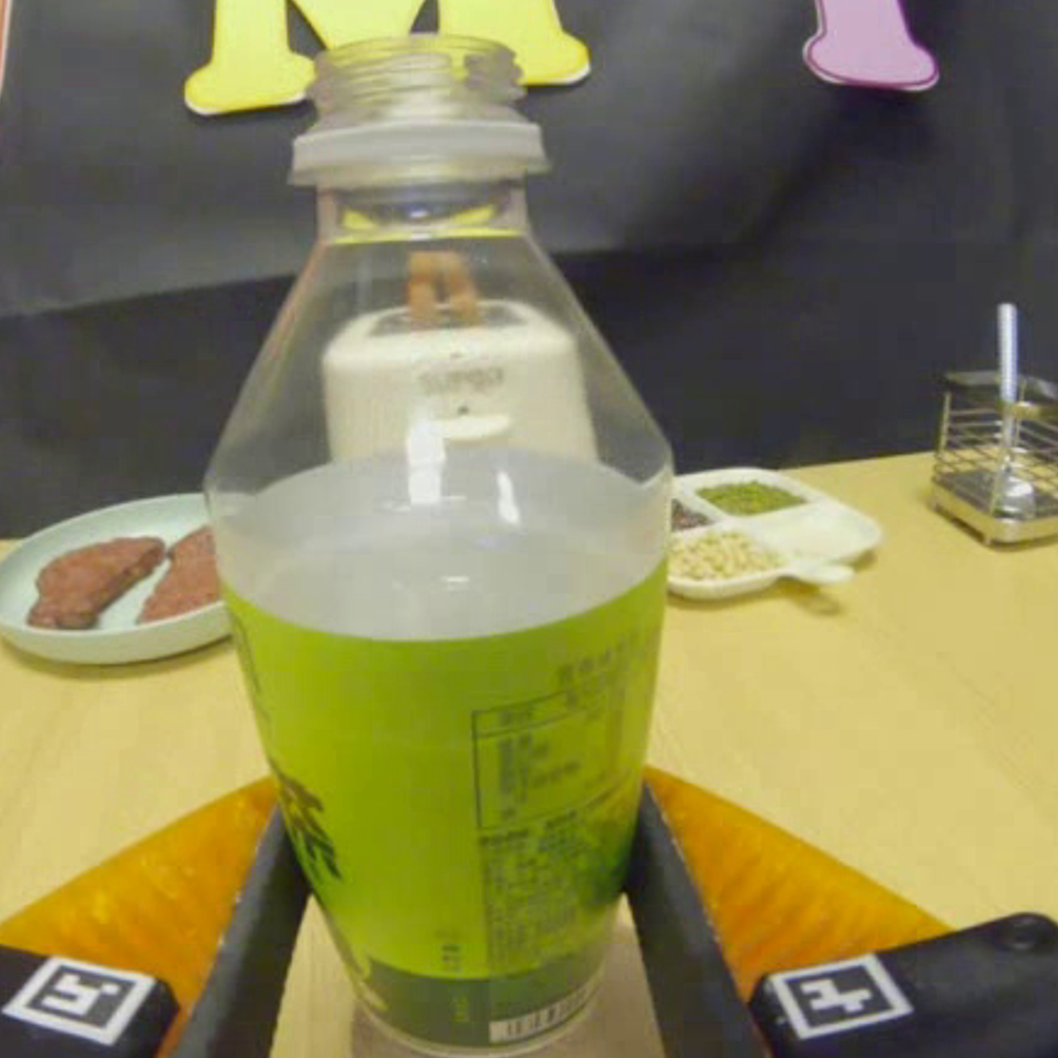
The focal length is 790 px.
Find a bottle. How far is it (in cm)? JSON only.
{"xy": [434, 490], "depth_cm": 8.8}
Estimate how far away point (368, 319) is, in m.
0.09
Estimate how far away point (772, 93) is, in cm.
54.4
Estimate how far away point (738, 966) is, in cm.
7.4
